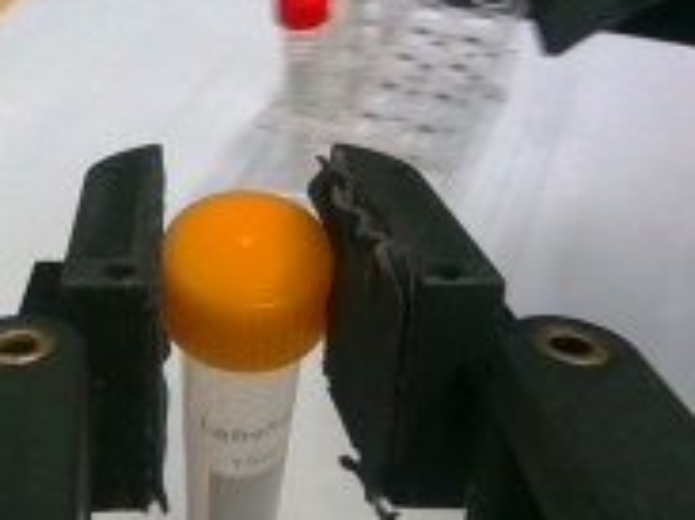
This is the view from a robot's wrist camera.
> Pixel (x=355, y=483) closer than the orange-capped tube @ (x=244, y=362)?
no
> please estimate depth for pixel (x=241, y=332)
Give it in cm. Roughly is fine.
8 centimetres, roughly.
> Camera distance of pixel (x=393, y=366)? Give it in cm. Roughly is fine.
Its depth is about 8 centimetres.
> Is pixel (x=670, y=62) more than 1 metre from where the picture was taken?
no
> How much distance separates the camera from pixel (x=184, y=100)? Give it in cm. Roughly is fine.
46 centimetres.
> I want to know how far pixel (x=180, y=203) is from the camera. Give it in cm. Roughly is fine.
The camera is 41 centimetres from pixel (x=180, y=203).
